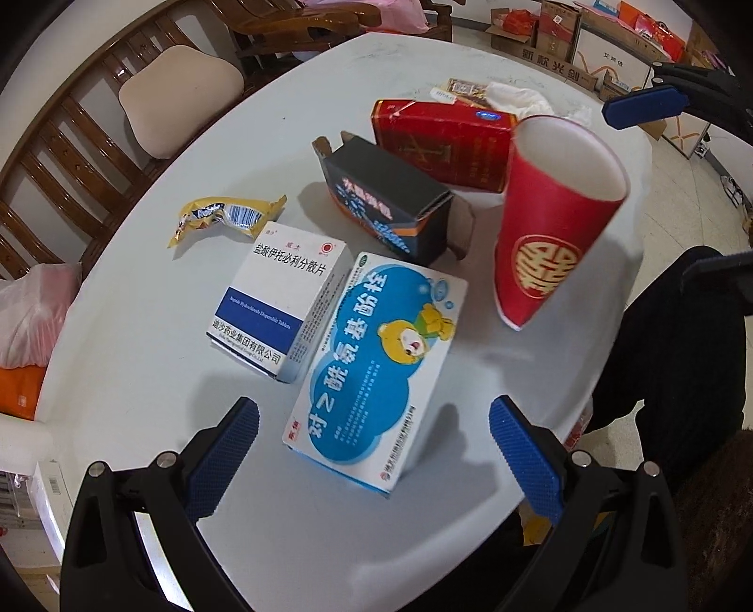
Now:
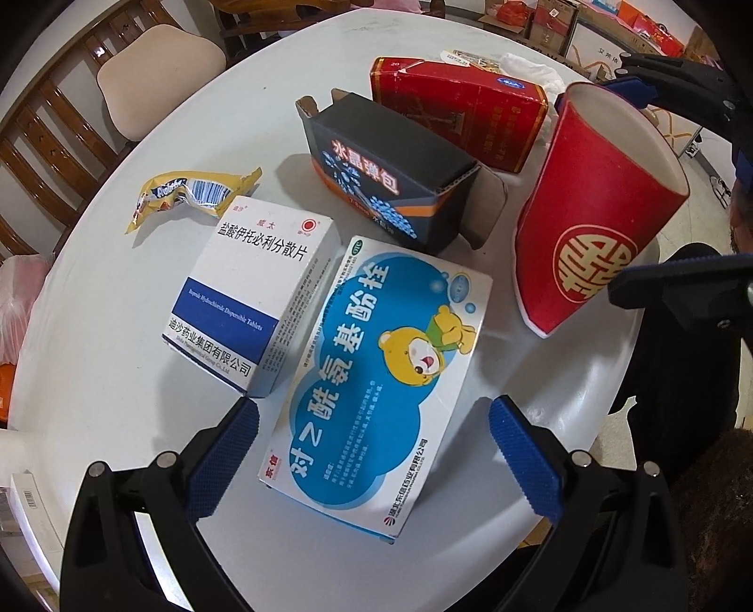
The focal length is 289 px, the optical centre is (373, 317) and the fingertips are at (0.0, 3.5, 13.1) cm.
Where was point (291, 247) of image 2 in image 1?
[313, 265]
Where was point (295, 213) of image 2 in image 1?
[316, 237]
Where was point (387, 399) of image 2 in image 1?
[384, 374]
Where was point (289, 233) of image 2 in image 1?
[312, 253]
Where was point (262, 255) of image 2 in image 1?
[290, 271]
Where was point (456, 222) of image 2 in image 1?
[443, 239]
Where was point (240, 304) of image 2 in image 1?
[272, 308]
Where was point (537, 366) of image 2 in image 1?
[511, 353]
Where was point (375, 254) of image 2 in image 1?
[377, 266]
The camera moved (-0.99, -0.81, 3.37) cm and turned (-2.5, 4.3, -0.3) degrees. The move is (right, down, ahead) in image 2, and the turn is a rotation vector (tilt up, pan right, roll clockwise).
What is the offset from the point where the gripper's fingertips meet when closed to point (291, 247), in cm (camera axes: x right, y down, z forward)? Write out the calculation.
In image 1: (313, 265)
Lens distortion: small
Corrected for the turn = (313, 265) rotated by (2.5, -4.3, 0.3) degrees = (290, 250)
Parallax in y = 250 - 247 = 3 px, too small to triangulate
Depth by eye ~ 11.9 cm
Right of the camera ~ -3.6 cm
Down from the camera ~ -3.0 cm
From the fingertips = (right, down, depth) - fingertips = (-3.6, -3.0, 11.9) - (0.0, 3.5, 13.1) = (-3.6, -6.5, -1.2) cm
Between the fingers? no
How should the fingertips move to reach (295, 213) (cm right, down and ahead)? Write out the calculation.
In image 1: (316, 237)
Lens distortion: small
Corrected for the turn = (316, 237) rotated by (2.5, -4.3, 0.3) degrees = (293, 221)
Parallax in y = 221 - 213 = 8 px, too small to triangulate
Depth by eye ~ 12.4 cm
Right of the camera ~ -3.6 cm
Down from the camera ~ -4.8 cm
From the fingertips = (right, down, depth) - fingertips = (-3.6, -4.8, 12.4) - (0.0, 3.5, 13.1) = (-3.6, -8.3, -0.7) cm
Between the fingers? no
